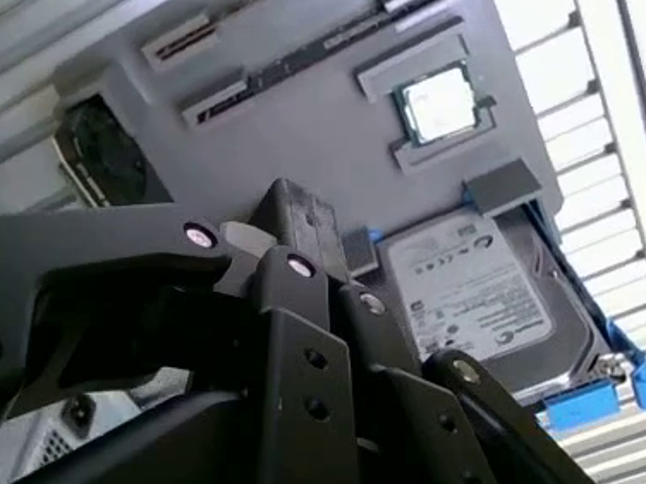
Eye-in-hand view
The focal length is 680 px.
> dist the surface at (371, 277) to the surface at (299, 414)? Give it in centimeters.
Roughly 29.8 centimeters.
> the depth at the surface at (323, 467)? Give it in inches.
About 2.9 inches from the camera.
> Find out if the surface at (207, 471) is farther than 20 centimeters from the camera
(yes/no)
no
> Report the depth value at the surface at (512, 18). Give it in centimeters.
Its depth is about 35.0 centimeters.
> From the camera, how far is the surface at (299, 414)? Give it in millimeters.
It's 80 millimeters away.
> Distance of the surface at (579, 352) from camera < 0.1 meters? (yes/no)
no
